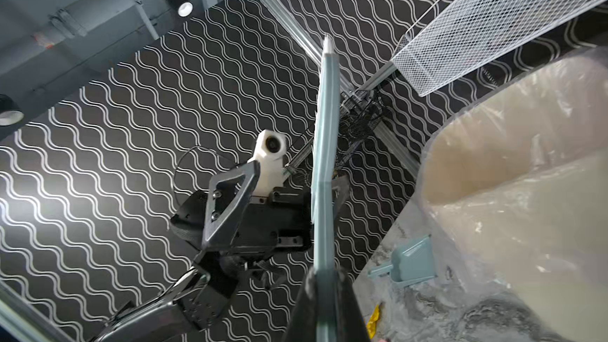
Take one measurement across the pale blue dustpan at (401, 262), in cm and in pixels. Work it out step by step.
True size ≈ 11.3 cm
Endpoints: (396, 247), (409, 285)
Apparent size = √((409 − 396)² + (285 − 247)²) = 40 px
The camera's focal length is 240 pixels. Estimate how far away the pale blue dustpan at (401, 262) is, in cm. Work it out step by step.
Distance = focal length × true size ÷ apparent size = 240 × 11.3 ÷ 40 = 67.8 cm
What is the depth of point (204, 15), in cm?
78.4
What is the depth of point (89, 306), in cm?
58.7
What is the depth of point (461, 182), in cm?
38.6
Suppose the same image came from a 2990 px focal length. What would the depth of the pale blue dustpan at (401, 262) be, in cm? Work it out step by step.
Distance = focal length × true size ÷ apparent size = 2990 × 11.3 ÷ 40 = 844.7 cm
